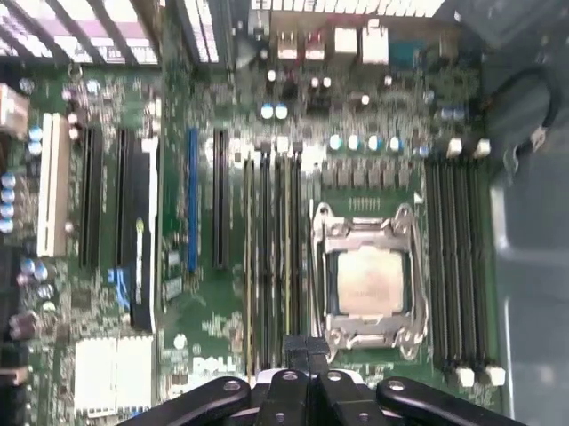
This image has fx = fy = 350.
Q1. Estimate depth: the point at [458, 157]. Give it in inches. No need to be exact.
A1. 9

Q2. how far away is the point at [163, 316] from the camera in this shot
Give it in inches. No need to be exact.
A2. 7

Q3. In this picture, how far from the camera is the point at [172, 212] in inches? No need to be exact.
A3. 7

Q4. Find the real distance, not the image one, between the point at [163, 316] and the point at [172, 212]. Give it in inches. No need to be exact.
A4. 2

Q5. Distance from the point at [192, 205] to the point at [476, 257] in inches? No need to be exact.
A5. 8

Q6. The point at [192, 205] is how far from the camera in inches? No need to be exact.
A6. 9

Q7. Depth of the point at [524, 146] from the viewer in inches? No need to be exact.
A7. 9

